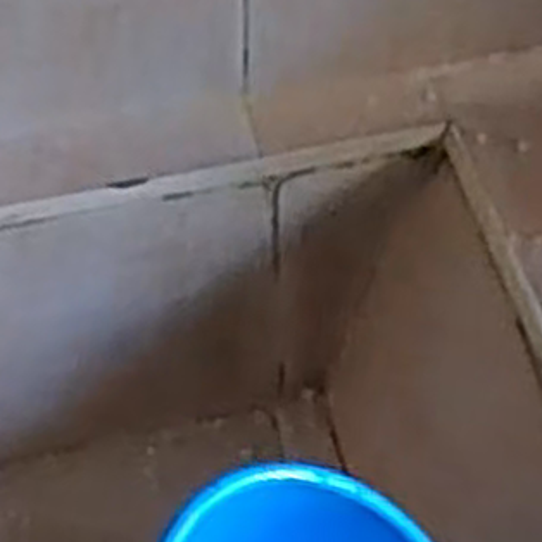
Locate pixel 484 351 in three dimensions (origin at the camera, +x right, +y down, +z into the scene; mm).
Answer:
(111, 42, 689)

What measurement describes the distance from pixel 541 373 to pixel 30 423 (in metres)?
0.328

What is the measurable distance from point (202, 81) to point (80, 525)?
28.5 centimetres

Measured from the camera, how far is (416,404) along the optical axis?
0.746 metres

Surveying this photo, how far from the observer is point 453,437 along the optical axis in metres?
0.710

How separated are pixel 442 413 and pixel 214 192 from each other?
0.576 ft

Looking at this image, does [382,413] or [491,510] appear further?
[382,413]

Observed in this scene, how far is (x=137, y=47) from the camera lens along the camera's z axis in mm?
702

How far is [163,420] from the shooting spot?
0.811m

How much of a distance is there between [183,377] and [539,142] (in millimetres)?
254

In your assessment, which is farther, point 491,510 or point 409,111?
point 409,111

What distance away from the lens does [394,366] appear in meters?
0.767

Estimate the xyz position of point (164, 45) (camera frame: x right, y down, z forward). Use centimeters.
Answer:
(-5.8, -12.2, 70.7)

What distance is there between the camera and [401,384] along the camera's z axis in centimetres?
76.2

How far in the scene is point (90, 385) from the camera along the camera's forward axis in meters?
0.793

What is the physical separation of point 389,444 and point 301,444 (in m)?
0.084

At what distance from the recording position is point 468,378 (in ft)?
2.300

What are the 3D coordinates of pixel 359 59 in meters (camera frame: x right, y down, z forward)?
(0.052, -0.123, 0.764)

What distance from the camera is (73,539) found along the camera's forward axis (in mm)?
800

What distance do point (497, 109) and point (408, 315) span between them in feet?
0.421
